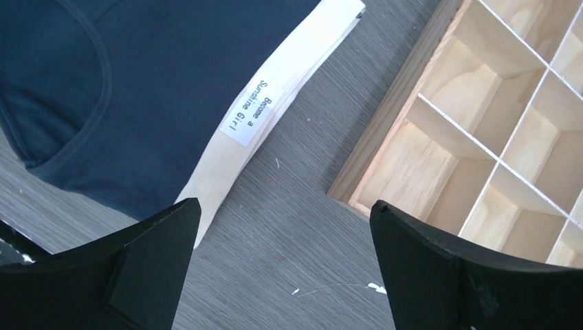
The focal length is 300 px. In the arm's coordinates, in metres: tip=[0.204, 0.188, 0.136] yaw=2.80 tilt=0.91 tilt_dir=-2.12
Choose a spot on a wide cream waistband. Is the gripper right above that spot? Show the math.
Wide cream waistband: pixel (275, 103)
Spot straight below the gripper: (249, 189)
Gap right in the picture: about 0.021 m
Gap up in the picture: about 0.078 m
Picture right, in the arm's axes = (cos(yaw), sin(yaw)) = (cos(2.80), sin(2.80)) = (-0.942, 0.335)
Picture up, in the arm's axes = (-sin(yaw), cos(yaw)) = (-0.335, -0.942)
Move = gap right * picture right + gap up * picture up = 0.021 * (-0.942, 0.335) + 0.078 * (-0.335, -0.942) = (-0.046, -0.066) m
New position = tip + move = (0.204, 0.188) + (-0.046, -0.066) = (0.158, 0.122) m
Distance to move = sqrt((-0.046)^2 + (-0.066)^2) = 0.080 m
Lined up (within 0.02 m)? 0.080 >= 0.02, so no
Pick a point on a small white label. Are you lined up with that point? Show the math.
Small white label: pixel (251, 113)
Spot straight below the gripper: (249, 189)
Gap right in the picture: about 0.000 m
Gap up in the picture: about 0.067 m
Picture right, in the arm's axes = (cos(yaw), sin(yaw)) = (cos(2.80), sin(2.80)) = (-0.942, 0.335)
Picture up, in the arm's axes = (-sin(yaw), cos(yaw)) = (-0.335, -0.942)
Move = gap right * picture right + gap up * picture up = 0.000 * (-0.942, 0.335) + 0.067 * (-0.335, -0.942) = (-0.022, -0.063) m
New position = tip + move = (0.204, 0.188) + (-0.022, -0.063) = (0.182, 0.125) m
Distance to move = sqrt((-0.022)^2 + (-0.063)^2) = 0.067 m
Lined up (within 0.02 m)? 0.067 >= 0.02, so no
